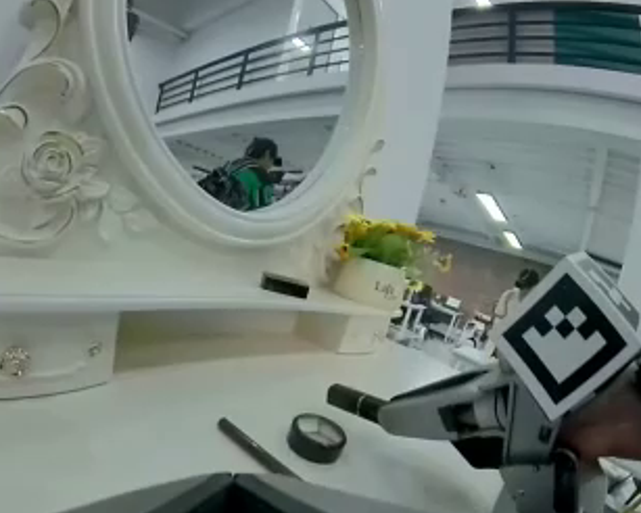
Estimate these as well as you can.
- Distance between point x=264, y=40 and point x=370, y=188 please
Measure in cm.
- 470.8 cm
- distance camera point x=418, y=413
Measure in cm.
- Close to 21.9 cm.
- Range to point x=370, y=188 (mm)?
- The depth is 670 mm.
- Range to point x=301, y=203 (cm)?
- That's 53.5 cm.
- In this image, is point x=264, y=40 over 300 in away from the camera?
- no
